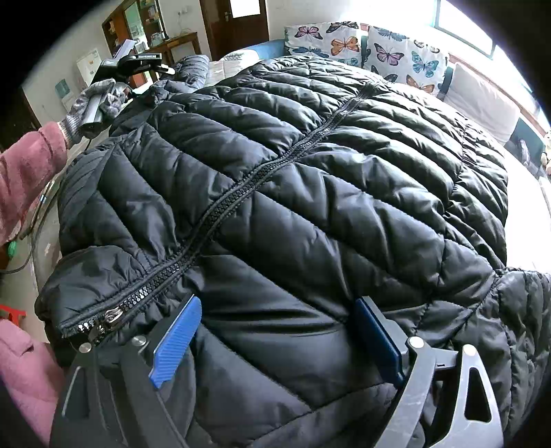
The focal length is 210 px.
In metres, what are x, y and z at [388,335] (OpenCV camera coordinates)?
(0.049, 0.042, 0.077)

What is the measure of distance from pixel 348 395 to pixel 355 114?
0.881 ft

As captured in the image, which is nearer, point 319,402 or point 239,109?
point 319,402

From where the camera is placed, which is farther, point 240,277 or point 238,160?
point 238,160

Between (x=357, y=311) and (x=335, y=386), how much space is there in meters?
0.045

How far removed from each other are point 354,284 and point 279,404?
83mm

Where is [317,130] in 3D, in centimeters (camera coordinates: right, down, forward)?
(4.1, -11.2, 19.5)

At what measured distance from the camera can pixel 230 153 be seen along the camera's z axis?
0.533 feet

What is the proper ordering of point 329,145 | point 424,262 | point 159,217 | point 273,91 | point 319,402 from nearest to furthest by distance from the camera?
1. point 319,402
2. point 424,262
3. point 159,217
4. point 329,145
5. point 273,91

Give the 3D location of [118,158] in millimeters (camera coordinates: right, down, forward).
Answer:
(-170, -87, 165)

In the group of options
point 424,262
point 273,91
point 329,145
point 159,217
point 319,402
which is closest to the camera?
point 319,402

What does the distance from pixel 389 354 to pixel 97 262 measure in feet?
0.586

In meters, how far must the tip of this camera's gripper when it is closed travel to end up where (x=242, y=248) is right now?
0.039

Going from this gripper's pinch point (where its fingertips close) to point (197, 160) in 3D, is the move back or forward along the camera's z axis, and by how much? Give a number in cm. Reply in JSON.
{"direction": "forward", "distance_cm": 3.2}

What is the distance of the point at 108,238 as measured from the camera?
0.408 ft

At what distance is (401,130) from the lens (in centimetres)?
18.1

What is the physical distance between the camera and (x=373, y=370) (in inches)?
3.71

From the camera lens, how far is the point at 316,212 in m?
0.137

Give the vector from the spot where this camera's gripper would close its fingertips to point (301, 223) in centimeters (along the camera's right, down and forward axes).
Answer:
(1.4, -4.6, 0.5)

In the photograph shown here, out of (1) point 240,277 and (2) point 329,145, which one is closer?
(1) point 240,277

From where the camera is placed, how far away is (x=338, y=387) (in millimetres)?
91

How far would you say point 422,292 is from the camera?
0.111 m

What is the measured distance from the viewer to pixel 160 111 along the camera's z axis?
201mm

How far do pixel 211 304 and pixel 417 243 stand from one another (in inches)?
5.47

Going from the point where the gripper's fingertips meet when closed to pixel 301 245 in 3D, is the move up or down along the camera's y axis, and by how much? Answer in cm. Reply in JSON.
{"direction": "up", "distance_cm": 3.2}

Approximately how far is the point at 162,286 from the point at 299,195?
0.361ft

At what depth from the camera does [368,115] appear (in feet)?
0.663
